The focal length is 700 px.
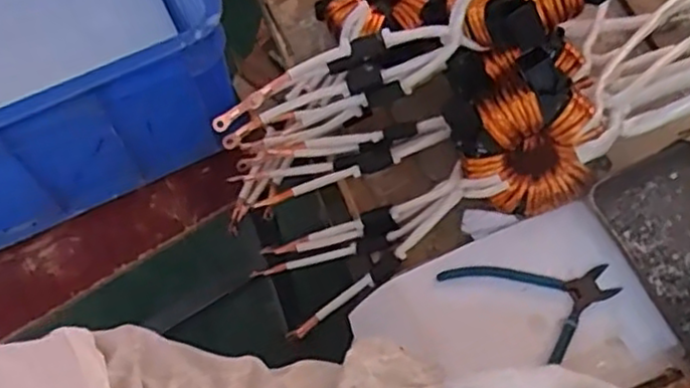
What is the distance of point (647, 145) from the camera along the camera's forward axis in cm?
63.7

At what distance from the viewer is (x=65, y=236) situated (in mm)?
772

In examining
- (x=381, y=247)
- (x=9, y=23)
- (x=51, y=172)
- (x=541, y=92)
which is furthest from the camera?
(x=9, y=23)

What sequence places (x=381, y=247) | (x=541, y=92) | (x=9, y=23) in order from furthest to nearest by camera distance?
1. (x=9, y=23)
2. (x=381, y=247)
3. (x=541, y=92)

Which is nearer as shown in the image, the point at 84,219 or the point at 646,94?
the point at 646,94

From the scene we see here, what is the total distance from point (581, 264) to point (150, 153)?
45.9 cm

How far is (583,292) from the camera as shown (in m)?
0.590

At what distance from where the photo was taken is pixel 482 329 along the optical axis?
592 millimetres

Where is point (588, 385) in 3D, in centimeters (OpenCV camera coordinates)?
(14.0, 11.0, 40.1)

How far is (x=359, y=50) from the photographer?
596 mm

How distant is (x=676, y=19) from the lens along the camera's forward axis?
0.697 meters

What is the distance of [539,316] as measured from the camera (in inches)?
23.09

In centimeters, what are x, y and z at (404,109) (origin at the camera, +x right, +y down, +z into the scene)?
(6.0, -8.5, 69.4)

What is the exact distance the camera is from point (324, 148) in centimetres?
64.3

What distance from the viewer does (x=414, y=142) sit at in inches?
25.11

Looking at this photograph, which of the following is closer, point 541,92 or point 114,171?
point 541,92

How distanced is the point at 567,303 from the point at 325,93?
0.274 metres

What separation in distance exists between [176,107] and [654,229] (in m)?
0.475

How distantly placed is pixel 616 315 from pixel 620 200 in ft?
0.348

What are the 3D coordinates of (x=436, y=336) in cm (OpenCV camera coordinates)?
(7.8, 12.2, 59.7)

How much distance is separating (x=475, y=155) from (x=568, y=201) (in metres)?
0.100

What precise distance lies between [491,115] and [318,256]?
0.211 m
